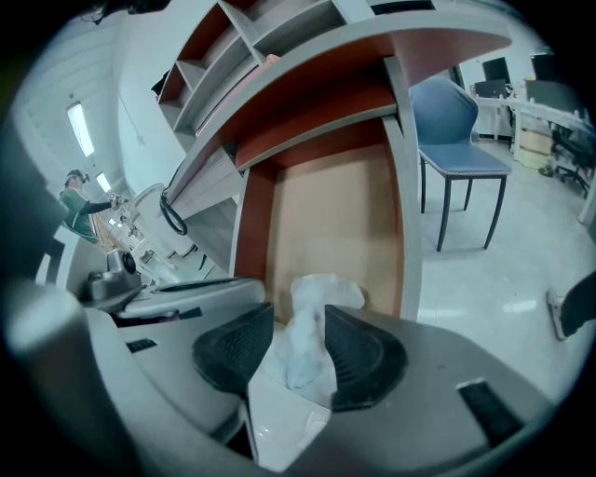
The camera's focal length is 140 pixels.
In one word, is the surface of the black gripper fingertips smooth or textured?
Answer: Textured
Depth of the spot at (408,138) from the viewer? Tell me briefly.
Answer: Around 8 centimetres.
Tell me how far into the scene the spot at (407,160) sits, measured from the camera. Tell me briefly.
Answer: About 8 centimetres from the camera.
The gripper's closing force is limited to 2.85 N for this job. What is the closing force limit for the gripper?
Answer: 2.85 N
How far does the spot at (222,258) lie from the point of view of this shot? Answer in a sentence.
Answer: The spot at (222,258) sits about 75 centimetres away.
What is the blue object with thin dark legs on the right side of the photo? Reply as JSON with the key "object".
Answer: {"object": "chair"}
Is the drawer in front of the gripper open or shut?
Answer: The drawer is open.
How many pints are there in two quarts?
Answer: Four pints
